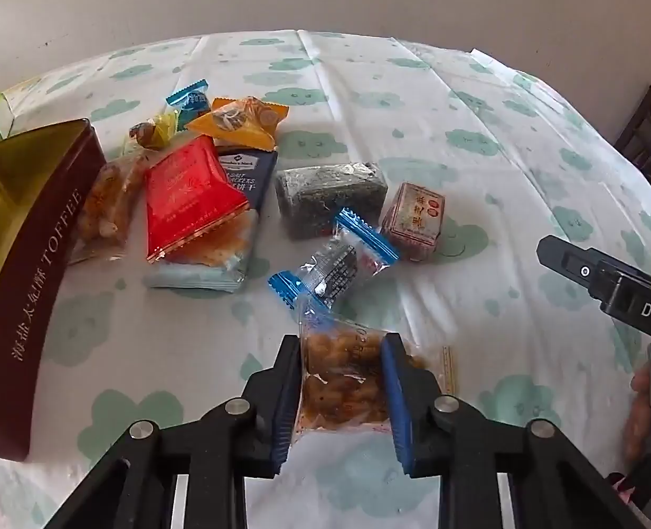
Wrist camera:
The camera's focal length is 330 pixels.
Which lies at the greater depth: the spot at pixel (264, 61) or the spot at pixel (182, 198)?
the spot at pixel (264, 61)

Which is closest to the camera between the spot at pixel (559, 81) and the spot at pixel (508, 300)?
the spot at pixel (508, 300)

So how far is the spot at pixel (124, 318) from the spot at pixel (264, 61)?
~36.1cm

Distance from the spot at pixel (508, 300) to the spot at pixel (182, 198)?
~20.9cm

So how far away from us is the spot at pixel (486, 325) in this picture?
~17.7cm

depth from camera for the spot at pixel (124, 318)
~15.6cm

